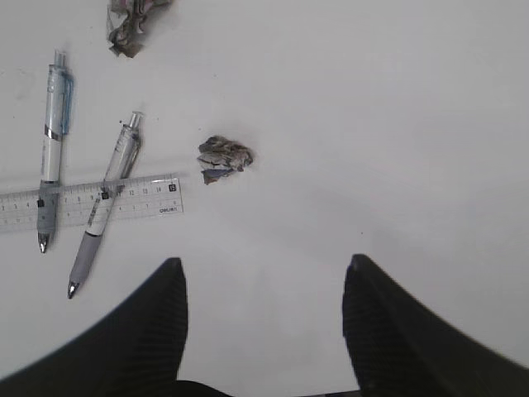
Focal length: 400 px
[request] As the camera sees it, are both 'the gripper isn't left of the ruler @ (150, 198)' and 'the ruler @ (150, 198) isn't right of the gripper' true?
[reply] yes
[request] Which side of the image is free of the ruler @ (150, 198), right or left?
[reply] right
